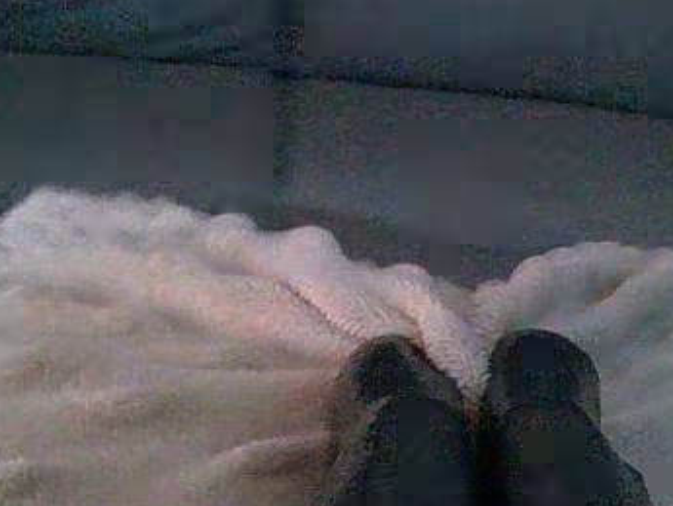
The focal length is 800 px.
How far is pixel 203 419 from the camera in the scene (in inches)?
4.08

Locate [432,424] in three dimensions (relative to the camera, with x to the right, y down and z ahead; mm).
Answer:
(9, 16, 72)

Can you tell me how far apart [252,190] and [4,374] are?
62.0 cm

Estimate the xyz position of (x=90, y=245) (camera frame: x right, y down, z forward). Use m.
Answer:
(-0.045, -0.001, 0.153)

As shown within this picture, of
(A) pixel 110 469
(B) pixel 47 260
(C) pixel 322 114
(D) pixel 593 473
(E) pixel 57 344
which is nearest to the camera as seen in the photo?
(D) pixel 593 473

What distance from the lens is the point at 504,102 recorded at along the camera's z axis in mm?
939

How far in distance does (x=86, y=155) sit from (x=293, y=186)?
0.182 metres

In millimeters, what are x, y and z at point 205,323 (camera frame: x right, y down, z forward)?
(-20, 11, 128)

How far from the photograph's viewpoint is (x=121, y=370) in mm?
115

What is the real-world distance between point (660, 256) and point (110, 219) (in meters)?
0.104

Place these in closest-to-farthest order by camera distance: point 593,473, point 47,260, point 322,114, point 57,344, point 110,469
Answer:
1. point 593,473
2. point 110,469
3. point 57,344
4. point 47,260
5. point 322,114

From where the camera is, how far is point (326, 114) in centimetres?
87.9

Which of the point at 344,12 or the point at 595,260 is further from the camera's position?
the point at 344,12

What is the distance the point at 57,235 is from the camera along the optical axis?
16.0 cm

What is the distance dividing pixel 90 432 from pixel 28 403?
1.2cm

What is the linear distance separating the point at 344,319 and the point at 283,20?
0.871 m

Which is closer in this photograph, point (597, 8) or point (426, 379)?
point (426, 379)

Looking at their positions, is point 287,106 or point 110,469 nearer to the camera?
point 110,469

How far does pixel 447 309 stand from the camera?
0.361 feet

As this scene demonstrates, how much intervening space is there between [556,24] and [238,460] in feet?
3.023

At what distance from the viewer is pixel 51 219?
0.545ft

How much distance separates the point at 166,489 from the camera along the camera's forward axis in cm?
9.0

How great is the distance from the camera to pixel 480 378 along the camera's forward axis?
9.3cm
